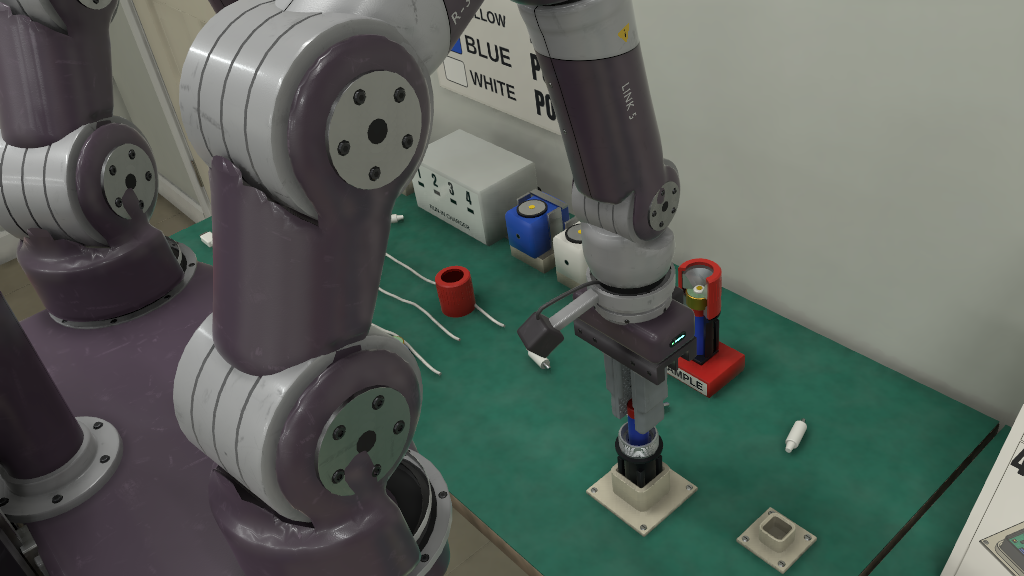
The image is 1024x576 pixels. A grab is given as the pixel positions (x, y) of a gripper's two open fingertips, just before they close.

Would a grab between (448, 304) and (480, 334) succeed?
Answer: No

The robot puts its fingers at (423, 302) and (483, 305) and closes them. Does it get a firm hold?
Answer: Yes

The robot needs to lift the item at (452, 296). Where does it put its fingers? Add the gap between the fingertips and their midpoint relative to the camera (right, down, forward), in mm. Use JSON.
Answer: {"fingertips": [[429, 313], [489, 286]], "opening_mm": 85, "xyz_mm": [-65, 15, 1116]}

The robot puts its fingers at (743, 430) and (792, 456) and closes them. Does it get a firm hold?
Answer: No

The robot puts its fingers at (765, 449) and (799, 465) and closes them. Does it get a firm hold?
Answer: No

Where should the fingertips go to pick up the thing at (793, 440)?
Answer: [[779, 429], [813, 443]]

